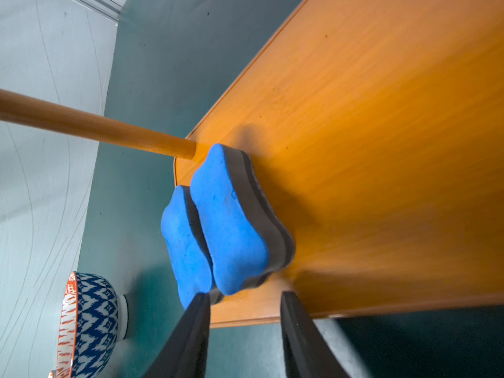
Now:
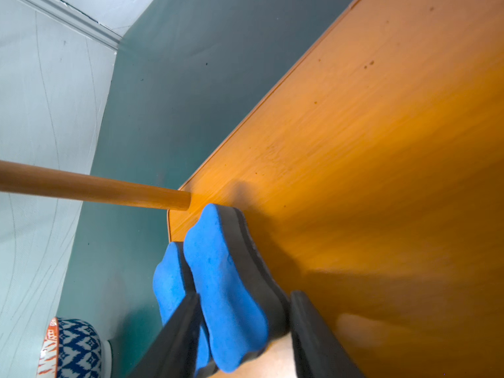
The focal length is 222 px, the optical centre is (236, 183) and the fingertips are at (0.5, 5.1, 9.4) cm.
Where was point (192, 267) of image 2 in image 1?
[198, 205]
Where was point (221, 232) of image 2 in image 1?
[227, 170]
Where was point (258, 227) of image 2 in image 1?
[261, 168]
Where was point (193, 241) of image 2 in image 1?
[199, 181]
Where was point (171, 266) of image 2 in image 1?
[177, 208]
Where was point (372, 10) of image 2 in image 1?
out of view
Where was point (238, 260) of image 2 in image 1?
[242, 195]
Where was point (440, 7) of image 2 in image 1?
out of view
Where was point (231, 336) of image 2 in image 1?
[233, 263]
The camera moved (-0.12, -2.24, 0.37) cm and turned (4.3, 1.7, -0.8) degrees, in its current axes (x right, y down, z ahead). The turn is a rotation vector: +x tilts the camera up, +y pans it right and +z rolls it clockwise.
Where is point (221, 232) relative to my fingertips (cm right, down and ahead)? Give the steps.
Same point in image 1: (227, 170)
Lens distortion: small, but non-square pixels can throw off triangulation
Depth by eye ≈ 11.6 cm
Right of the camera ≈ -0.7 cm
Down from the camera ≈ 2.4 cm
From the fingertips = (right, down, depth) - fingertips = (-0.7, 2.4, 11.6) - (0.5, 5.1, 9.4) = (-1.2, -2.7, 2.2) cm
Is that point where the fingertips would close? no
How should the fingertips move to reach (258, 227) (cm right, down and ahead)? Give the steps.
Same point in image 1: (261, 168)
Lens distortion: small, but non-square pixels can throw off triangulation
Depth by eye ≈ 13.1 cm
Right of the camera ≈ 1.3 cm
Down from the camera ≈ 2.4 cm
From the fingertips = (right, down, depth) - fingertips = (1.3, 2.4, 13.1) - (0.5, 5.1, 9.4) = (0.8, -2.7, 3.7) cm
Is that point where the fingertips would close? no
